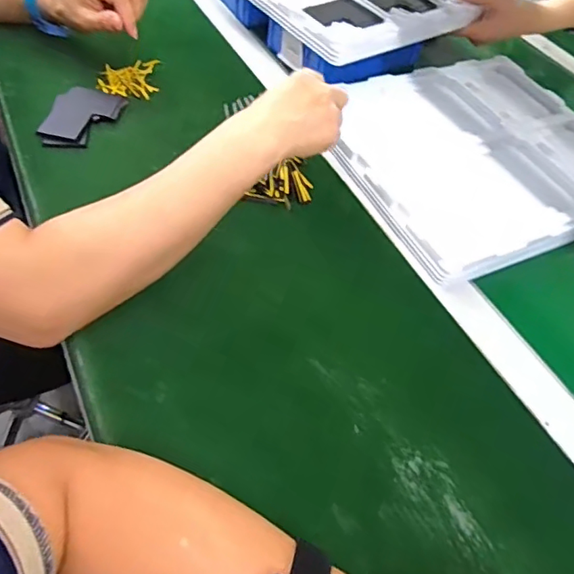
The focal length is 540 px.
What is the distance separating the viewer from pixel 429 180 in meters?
0.55

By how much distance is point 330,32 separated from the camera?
1.887 ft

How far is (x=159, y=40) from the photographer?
663 millimetres

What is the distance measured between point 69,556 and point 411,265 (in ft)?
1.15

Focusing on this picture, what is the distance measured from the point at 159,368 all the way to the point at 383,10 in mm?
505

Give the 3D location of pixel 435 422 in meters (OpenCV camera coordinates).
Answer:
(0.114, 0.101, 0.436)

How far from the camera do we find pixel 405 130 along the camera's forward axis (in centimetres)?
58.7

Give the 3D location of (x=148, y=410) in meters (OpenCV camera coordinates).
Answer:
(-0.099, 0.085, 0.400)

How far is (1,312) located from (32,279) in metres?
0.04

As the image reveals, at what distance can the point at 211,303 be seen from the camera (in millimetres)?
452

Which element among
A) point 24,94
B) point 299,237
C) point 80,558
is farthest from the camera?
point 24,94

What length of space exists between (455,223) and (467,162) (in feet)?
0.34

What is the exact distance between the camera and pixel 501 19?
0.68 metres

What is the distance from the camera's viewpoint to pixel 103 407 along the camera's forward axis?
38.7 cm

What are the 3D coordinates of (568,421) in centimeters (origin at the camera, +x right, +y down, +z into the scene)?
(21.5, 9.9, 43.4)

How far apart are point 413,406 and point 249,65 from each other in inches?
18.60

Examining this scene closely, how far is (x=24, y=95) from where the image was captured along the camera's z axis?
1.852 ft

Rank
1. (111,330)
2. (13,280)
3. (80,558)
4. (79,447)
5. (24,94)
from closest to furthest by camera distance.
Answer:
(80,558) < (79,447) < (13,280) < (111,330) < (24,94)

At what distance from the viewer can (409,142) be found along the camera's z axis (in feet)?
1.89

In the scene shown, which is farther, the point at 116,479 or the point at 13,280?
the point at 13,280

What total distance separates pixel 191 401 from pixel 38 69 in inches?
17.25

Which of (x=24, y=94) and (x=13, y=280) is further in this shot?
(x=24, y=94)

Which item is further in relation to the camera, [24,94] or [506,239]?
[24,94]
